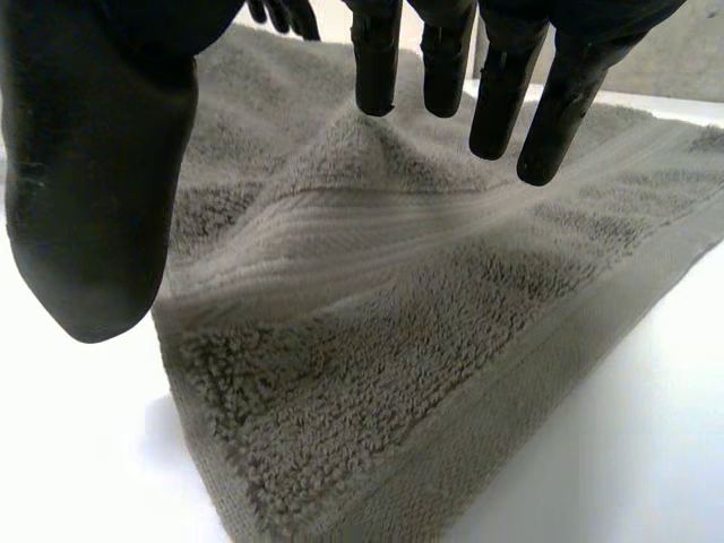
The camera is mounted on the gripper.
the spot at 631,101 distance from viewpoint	61.2 centimetres
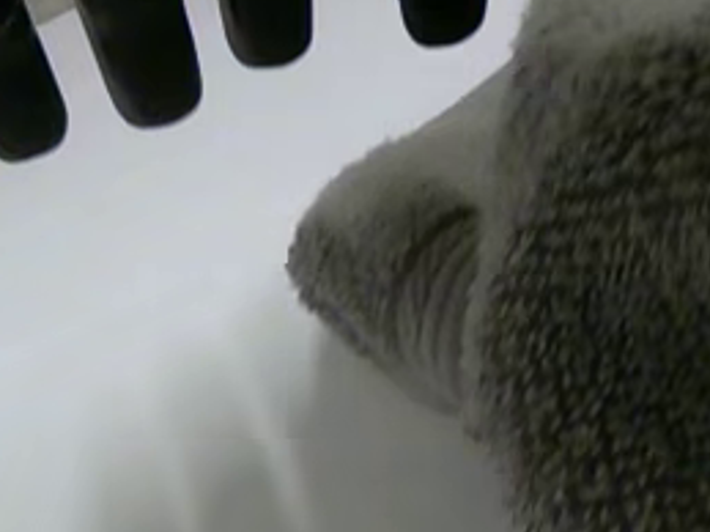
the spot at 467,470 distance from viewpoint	23.3 centimetres
